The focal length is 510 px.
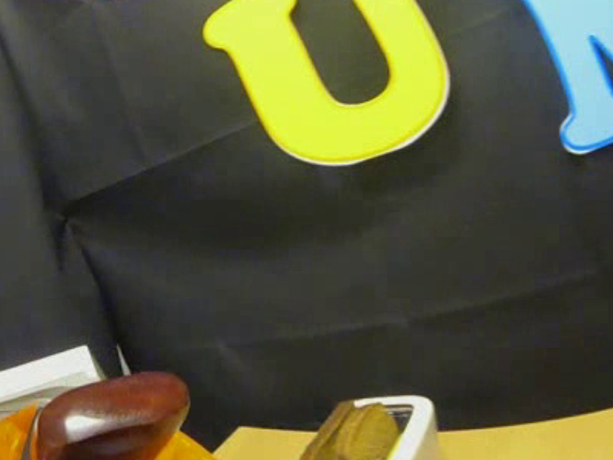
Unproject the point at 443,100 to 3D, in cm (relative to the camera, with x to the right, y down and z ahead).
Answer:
(19.5, -17.8, 62.4)

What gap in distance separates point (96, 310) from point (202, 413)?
1.248 feet

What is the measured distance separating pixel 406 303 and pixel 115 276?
648 millimetres

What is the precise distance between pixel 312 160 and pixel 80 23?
62.4cm

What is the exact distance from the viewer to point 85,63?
0.918m

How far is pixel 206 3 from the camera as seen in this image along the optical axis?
751 millimetres

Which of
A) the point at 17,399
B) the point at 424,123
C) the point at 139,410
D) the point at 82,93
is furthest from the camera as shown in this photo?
the point at 82,93

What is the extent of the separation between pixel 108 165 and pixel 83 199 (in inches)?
5.12

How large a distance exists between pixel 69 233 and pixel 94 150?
252 mm

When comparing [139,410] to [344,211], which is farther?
[344,211]

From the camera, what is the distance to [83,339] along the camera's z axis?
1.045 metres

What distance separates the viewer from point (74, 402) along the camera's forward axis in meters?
0.088

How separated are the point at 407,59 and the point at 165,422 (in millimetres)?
630

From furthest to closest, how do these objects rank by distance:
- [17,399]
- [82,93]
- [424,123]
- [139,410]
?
[82,93] → [424,123] → [17,399] → [139,410]

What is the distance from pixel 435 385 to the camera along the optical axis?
0.784m

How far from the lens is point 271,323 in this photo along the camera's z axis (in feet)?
2.928

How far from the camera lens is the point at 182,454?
120 mm

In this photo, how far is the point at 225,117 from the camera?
821mm

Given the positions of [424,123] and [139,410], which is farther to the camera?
[424,123]

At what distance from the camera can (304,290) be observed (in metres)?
0.846

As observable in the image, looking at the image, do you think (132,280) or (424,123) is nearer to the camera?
(424,123)

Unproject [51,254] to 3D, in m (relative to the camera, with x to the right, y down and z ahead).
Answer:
(-0.576, 0.070, 1.021)

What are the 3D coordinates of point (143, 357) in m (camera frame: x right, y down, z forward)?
(-0.357, 0.341, 1.077)
